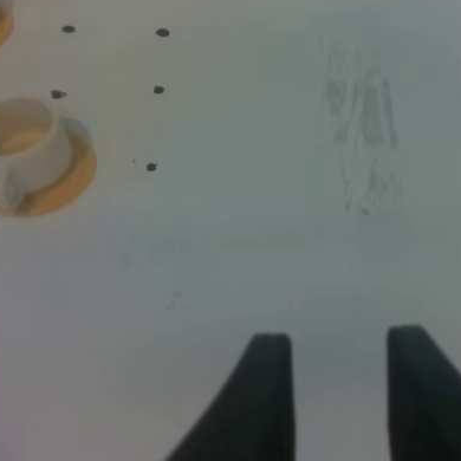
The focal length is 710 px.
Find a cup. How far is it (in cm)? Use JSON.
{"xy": [19, 144], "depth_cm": 45.9}
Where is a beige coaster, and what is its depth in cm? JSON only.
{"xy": [49, 200], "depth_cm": 44.2}
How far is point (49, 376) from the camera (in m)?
0.10
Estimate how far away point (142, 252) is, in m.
0.42
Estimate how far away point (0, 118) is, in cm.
44.9
